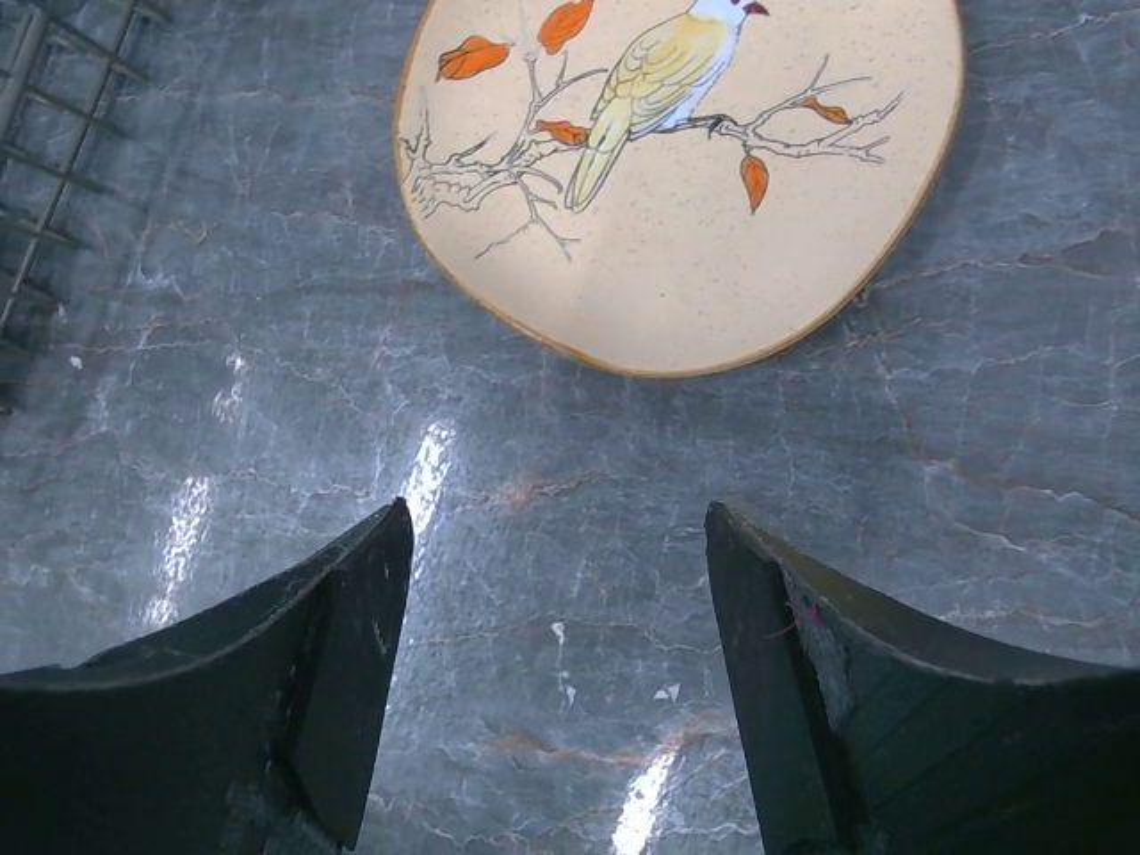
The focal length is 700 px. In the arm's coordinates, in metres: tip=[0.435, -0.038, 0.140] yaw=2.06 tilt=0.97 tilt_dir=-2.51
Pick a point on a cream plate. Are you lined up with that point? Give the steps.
Cream plate: pixel (663, 182)
Spot straight below the gripper: (628, 511)
Error right in the picture ≈ 0.017 m
Error up in the picture ≈ 0.124 m
Picture right, in the arm's axes = (cos(yaw), sin(yaw)) = (cos(2.06), sin(2.06)) = (-0.470, 0.883)
Picture up, in the arm's axes = (-sin(yaw), cos(yaw)) = (-0.883, -0.470)
Move = error right × picture right + error up × picture up = 0.017 × (-0.470, 0.883) + 0.124 × (-0.883, -0.470) = (-0.117, -0.043) m
Goal = tip + move = (0.435, -0.038) + (-0.117, -0.043) = (0.318, -0.081) m
Length of the move = √((-0.117)² + (-0.043)²) = 0.125 m
Lined up (within 0.02 m)? 0.125 ≥ 0.02, so no
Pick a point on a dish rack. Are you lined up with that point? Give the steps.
Dish rack: pixel (65, 66)
Spot straight below the gripper: (628, 511)
Error right in the picture ≈ -0.278 m
Error up in the picture ≈ 0.220 m
Picture right, in the arm's axes = (cos(yaw), sin(yaw)) = (cos(2.06), sin(2.06)) = (-0.470, 0.883)
Picture up, in the arm's axes = (-sin(yaw), cos(yaw)) = (-0.883, -0.470)
Move = error right × picture right + error up × picture up = -0.278 × (-0.470, 0.883) + 0.220 × (-0.883, -0.470) = (-0.064, -0.349) m
Goal = tip + move = (0.435, -0.038) + (-0.064, -0.349) = (0.371, -0.387) m
Length of the move = √((-0.064)² + (-0.349)²) = 0.355 m
Lined up (within 0.02 m)? 0.355 ≥ 0.02, so no
